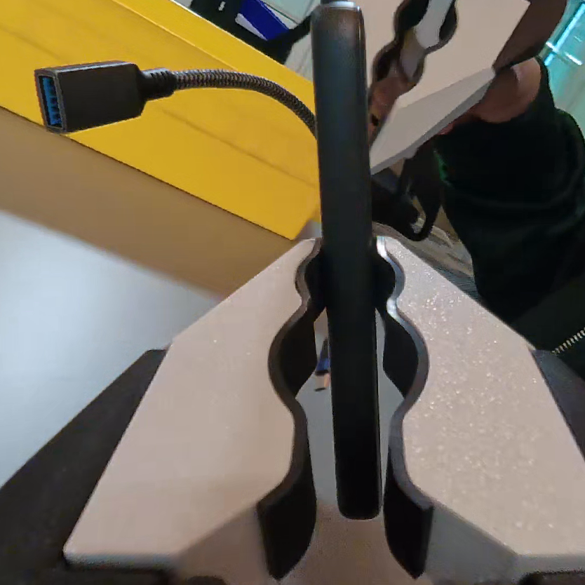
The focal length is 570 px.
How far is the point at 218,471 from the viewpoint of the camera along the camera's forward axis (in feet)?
0.247

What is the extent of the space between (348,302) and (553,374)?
0.048 metres

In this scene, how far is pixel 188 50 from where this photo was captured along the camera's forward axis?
0.385 m

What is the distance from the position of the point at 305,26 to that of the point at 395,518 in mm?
1849

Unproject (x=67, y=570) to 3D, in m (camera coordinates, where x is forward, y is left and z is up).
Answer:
(0.066, 0.024, -0.031)

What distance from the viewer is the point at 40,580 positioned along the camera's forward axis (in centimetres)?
6.5

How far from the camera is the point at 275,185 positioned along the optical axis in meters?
0.444

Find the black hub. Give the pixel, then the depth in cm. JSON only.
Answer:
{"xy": [344, 276], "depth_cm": 12.1}

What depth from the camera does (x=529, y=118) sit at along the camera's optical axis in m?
0.303

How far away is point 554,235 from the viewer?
364 millimetres

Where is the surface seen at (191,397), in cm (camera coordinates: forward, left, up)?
(8.7, 1.4, -1.6)

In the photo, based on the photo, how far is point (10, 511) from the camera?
7.3 cm

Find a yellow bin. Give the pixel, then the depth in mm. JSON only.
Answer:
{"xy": [163, 148], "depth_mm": 428}

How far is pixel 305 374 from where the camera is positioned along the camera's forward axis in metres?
0.105
